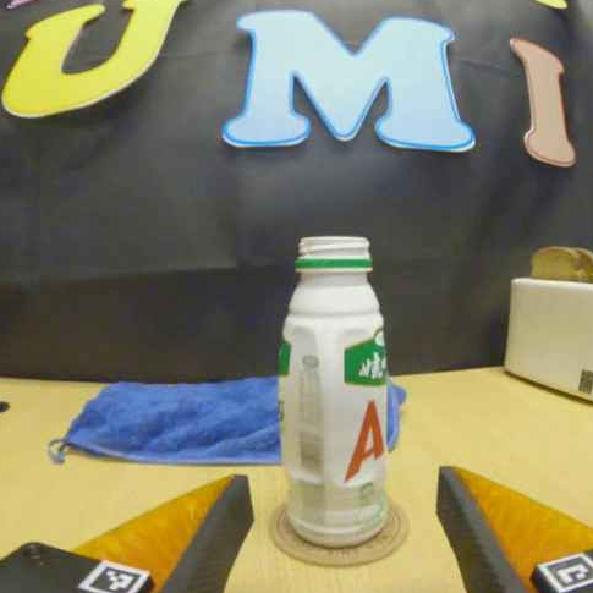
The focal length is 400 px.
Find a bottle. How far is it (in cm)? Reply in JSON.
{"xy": [330, 342], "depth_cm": 18.2}
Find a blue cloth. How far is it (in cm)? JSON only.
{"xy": [152, 422], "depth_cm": 33.3}
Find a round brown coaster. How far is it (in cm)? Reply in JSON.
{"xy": [347, 556], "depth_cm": 20.0}
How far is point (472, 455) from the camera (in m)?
0.34
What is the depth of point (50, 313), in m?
0.46
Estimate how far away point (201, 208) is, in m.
0.48
